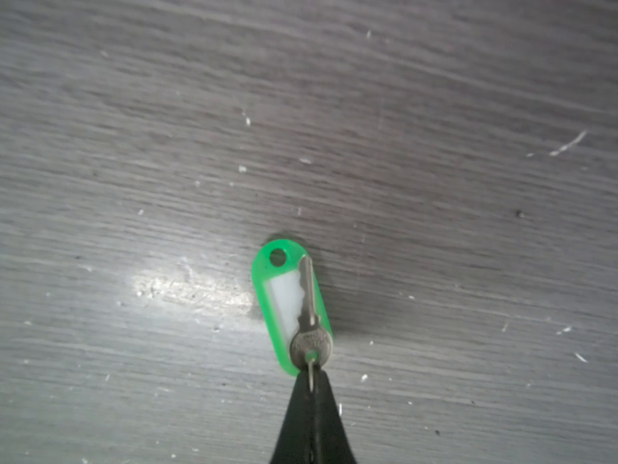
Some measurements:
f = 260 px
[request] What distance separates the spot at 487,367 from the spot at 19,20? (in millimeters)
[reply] 202
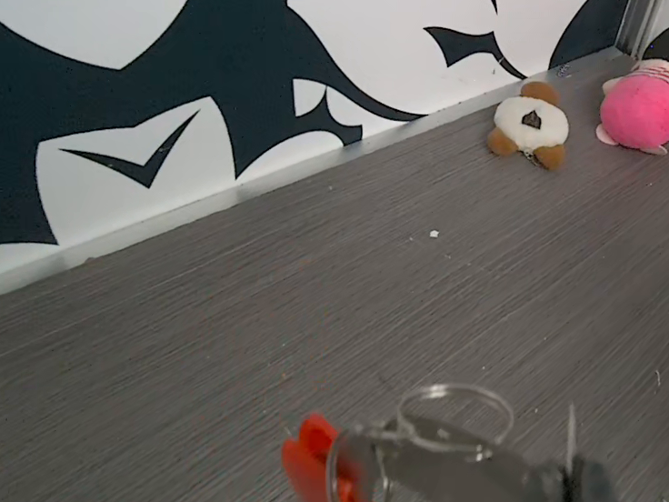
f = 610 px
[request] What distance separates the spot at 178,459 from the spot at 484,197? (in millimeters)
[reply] 292
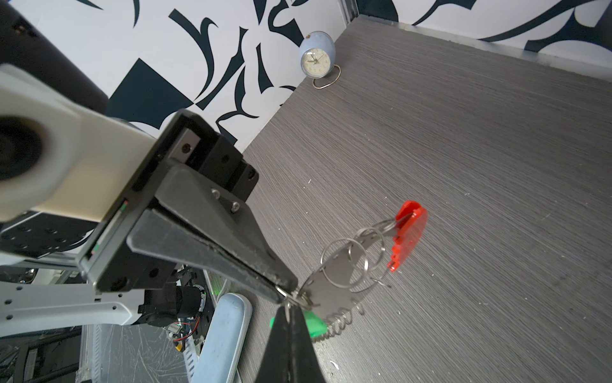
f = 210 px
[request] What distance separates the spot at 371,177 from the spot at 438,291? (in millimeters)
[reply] 198
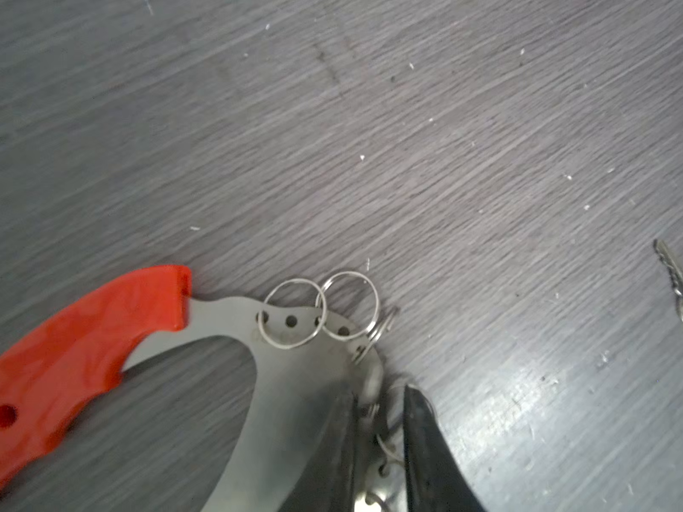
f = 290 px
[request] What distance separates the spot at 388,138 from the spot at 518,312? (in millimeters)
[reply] 85
